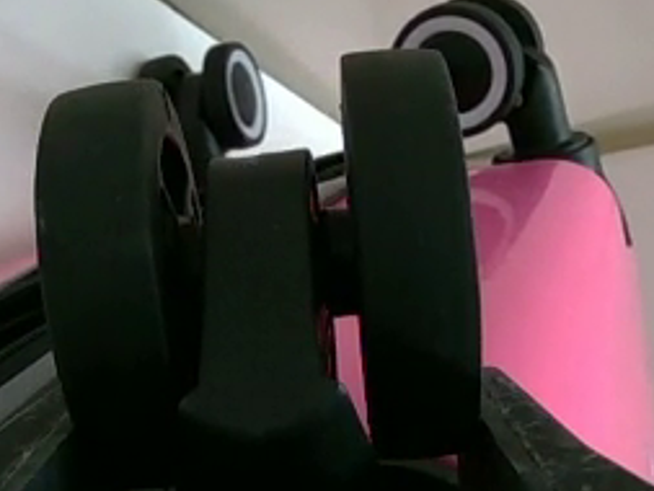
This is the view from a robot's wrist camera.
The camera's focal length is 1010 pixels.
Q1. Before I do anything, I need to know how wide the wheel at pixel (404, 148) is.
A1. 1.4 cm

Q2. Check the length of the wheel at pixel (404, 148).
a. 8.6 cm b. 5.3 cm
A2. b. 5.3 cm

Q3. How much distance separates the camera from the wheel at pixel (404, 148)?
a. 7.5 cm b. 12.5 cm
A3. b. 12.5 cm

